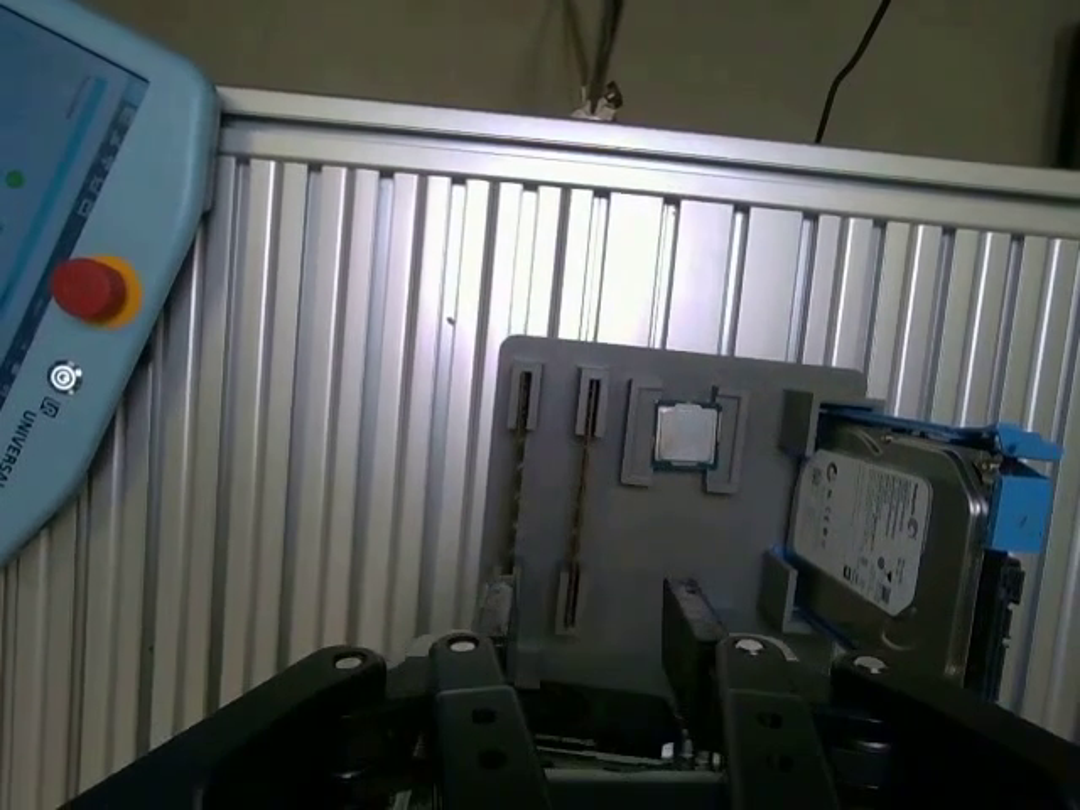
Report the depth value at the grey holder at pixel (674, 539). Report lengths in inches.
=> Roughly 14.9 inches.
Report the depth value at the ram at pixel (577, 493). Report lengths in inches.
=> Roughly 14.7 inches.
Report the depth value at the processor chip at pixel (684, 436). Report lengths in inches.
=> Roughly 14.2 inches.
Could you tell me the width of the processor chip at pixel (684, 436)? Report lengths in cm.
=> I'd put it at 3.5 centimetres.
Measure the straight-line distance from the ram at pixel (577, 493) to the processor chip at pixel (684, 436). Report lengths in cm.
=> Looks like 6.7 centimetres.
